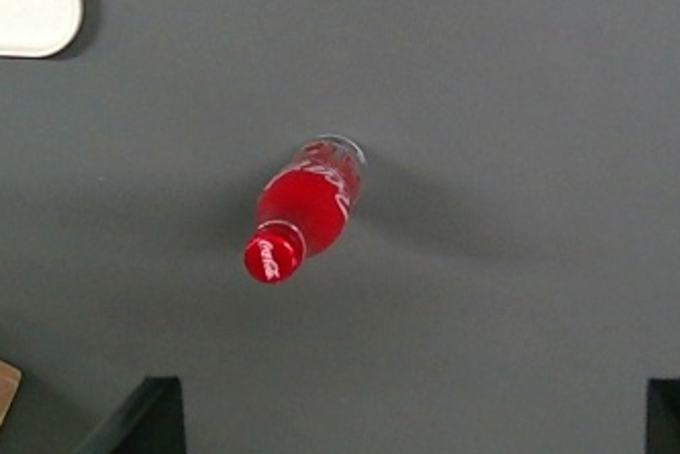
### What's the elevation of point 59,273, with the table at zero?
Measured up from the table, point 59,273 is at 0.000 meters.

